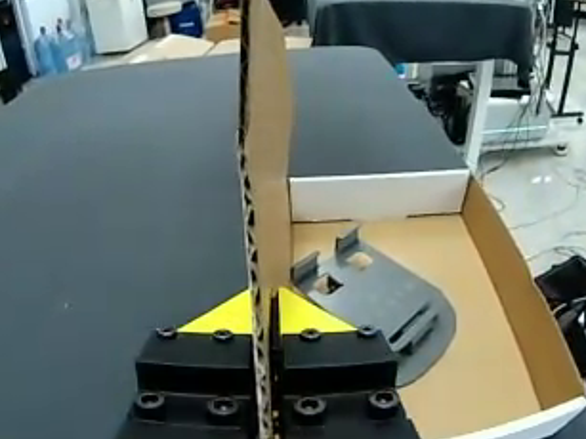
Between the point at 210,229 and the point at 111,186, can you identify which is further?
the point at 111,186

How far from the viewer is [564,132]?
1893 mm

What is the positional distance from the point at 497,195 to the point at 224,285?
5.085 ft

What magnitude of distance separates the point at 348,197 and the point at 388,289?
86mm

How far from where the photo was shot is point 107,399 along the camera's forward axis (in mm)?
194

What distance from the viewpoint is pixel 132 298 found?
0.252 meters

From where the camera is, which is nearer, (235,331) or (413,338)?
(235,331)

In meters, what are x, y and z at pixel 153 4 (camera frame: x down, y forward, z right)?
(-2.246, 3.656, -1.483)

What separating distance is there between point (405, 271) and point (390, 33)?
1.058 meters

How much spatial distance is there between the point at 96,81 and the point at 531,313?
69.8 cm

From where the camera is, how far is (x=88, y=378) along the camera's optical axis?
0.666ft

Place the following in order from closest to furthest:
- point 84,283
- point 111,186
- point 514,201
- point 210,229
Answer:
point 84,283 → point 210,229 → point 111,186 → point 514,201

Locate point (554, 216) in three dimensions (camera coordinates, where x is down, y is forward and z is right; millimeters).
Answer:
(36, 1404, 1066)

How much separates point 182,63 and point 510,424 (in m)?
0.675

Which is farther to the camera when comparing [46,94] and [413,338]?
[46,94]

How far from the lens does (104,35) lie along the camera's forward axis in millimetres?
3342

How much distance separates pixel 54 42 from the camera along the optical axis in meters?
2.955

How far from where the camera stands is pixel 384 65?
574 mm

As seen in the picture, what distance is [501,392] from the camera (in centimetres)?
18.1

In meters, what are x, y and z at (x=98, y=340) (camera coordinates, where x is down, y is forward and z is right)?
(0.081, 0.225, -0.119)

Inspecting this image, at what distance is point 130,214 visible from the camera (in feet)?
1.059

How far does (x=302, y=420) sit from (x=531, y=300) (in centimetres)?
18.7

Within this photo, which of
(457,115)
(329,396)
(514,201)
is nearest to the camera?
(329,396)
